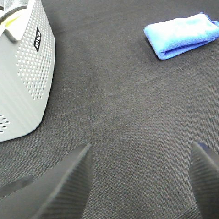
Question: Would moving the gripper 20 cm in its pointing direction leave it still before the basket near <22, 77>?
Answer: yes

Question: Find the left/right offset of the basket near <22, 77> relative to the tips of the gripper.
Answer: left by 19.1 cm

